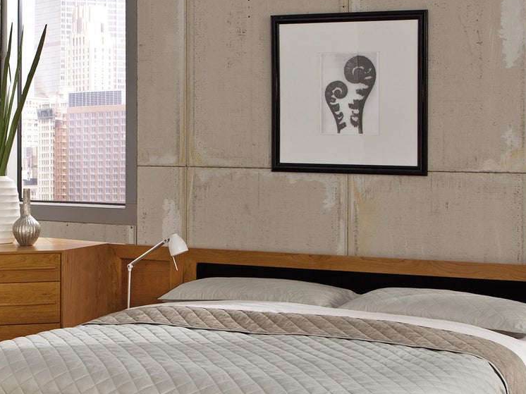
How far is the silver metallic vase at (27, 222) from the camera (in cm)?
587.1
